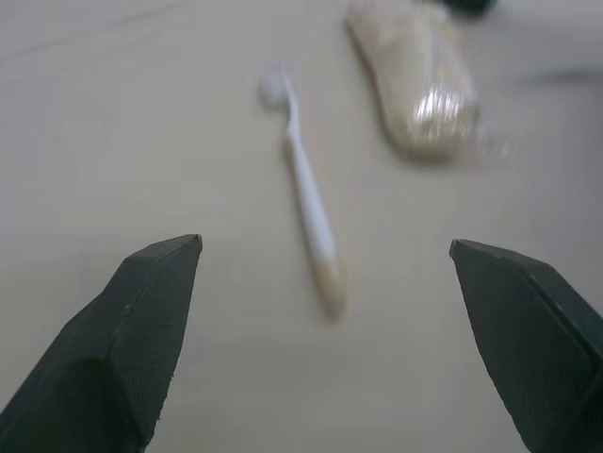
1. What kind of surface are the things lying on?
They are lying on a plain, pale greyish surface.
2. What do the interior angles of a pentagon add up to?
The interior angles of a pentagon add up to 540 degrees.
3. Which one is more distant from the lens: the spot at pixel (529, 377) or the toothbrush at (305, 203)?
toothbrush at (305, 203)
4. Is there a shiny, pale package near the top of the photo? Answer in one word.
Yes
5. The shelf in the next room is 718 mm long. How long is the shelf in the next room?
718 mm
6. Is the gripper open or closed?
The gripper is open, with a wide gap between its two fingers.
